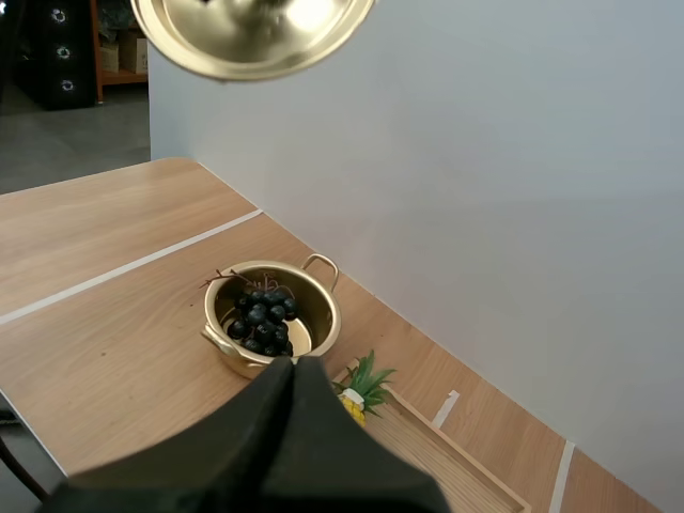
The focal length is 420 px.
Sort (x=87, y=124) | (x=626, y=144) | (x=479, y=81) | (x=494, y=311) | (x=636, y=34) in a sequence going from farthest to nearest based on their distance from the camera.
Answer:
(x=87, y=124)
(x=494, y=311)
(x=479, y=81)
(x=626, y=144)
(x=636, y=34)

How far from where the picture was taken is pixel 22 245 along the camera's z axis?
0.545m

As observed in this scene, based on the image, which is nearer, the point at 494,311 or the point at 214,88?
the point at 494,311

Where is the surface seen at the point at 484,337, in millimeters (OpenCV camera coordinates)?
(199, 109, 589)

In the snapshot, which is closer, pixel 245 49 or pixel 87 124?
pixel 245 49

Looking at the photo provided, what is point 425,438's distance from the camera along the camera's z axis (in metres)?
0.500

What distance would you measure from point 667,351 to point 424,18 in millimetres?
465

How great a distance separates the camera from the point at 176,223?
66.9cm

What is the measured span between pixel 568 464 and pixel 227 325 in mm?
483

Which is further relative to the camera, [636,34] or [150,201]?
[150,201]

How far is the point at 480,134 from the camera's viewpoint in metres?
0.486

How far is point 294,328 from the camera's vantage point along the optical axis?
560 millimetres

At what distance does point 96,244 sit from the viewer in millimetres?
586

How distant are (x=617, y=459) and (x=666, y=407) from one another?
0.359 ft

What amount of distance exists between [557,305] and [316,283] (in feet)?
1.003

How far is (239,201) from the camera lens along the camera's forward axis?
76.6 centimetres

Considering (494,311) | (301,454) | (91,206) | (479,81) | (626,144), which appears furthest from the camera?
(91,206)

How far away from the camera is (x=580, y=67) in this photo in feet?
1.330

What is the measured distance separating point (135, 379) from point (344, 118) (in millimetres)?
427

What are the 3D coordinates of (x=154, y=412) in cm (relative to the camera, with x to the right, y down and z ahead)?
(-20.2, 16.1, 43.7)

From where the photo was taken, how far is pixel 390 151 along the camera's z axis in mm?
563

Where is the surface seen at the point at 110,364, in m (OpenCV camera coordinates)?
(-0.262, 0.117, 0.461)

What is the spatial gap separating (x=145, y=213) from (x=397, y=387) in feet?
1.561
